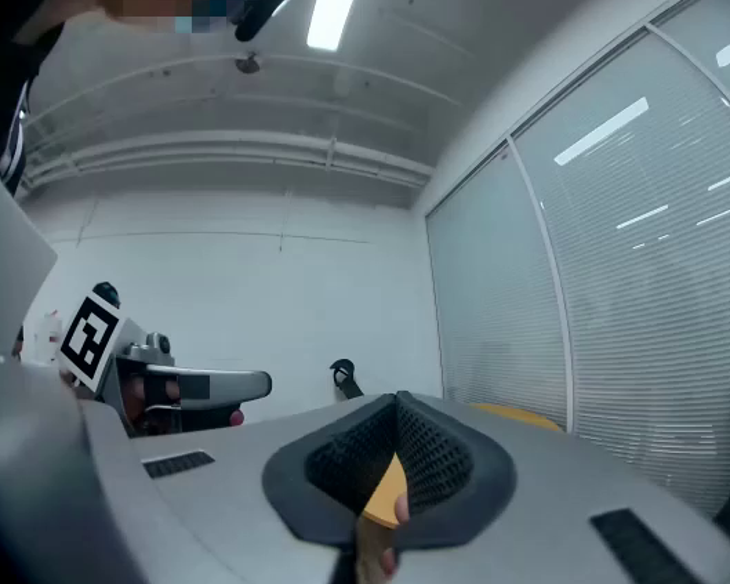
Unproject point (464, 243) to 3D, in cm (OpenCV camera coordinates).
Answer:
(81.1, -40.0, 156.7)

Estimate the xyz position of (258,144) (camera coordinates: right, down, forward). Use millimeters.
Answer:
(-1008, -1326, 1597)

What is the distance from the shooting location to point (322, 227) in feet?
6.958

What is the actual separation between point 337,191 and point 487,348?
2.196m

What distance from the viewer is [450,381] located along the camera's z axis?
167.6 centimetres

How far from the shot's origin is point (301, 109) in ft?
6.672

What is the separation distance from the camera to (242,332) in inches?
68.26

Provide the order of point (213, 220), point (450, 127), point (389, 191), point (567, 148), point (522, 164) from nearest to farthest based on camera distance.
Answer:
1. point (567, 148)
2. point (522, 164)
3. point (450, 127)
4. point (213, 220)
5. point (389, 191)

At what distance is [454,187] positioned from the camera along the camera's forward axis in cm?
163.4

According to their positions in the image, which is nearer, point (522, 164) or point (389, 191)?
point (522, 164)

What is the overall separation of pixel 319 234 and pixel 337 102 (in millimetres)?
1499

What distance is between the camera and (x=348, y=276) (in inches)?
80.94

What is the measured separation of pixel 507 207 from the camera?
3.751 feet

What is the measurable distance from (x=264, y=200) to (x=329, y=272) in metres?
1.060

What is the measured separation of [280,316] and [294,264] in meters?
0.507

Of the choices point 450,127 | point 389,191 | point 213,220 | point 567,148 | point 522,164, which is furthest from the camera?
point 389,191

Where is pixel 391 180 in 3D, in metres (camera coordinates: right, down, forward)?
(0.262, -1.213, 2.082)

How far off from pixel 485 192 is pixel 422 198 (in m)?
0.917

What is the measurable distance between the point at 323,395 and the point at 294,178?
226.9cm

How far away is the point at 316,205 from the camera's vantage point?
2.168 meters

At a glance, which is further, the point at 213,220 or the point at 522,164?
the point at 213,220

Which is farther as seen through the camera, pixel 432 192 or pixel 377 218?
pixel 377 218

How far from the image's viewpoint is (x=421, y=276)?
2.150 metres
